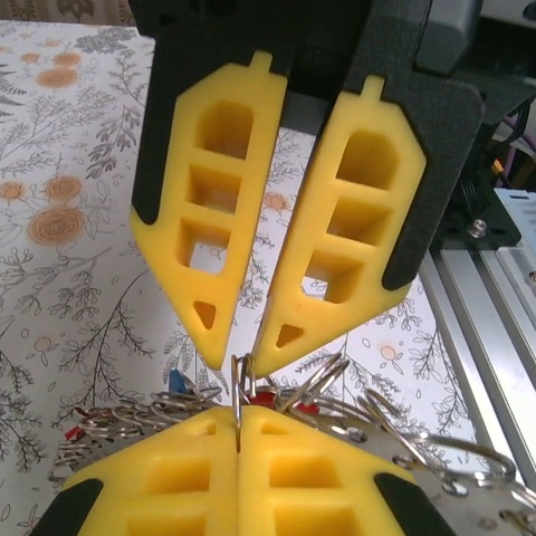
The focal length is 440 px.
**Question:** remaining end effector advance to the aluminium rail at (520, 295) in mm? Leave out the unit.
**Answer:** 187

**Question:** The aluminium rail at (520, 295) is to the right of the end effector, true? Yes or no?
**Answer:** yes

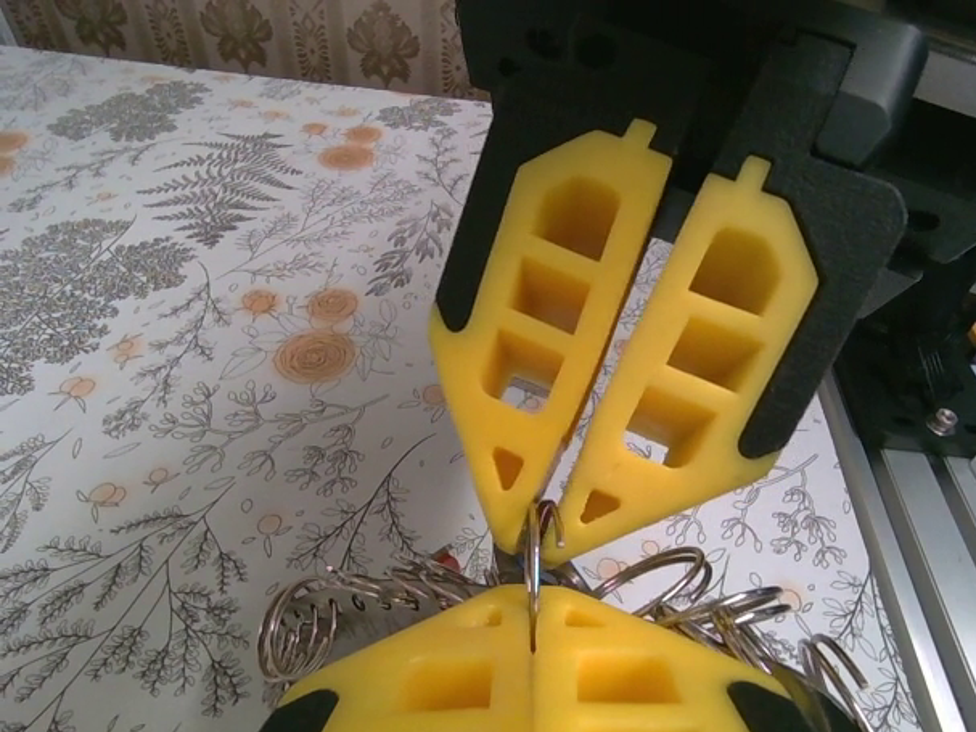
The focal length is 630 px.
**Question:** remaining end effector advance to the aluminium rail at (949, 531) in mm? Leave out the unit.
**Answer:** 144

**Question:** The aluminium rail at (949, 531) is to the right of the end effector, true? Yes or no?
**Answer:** yes

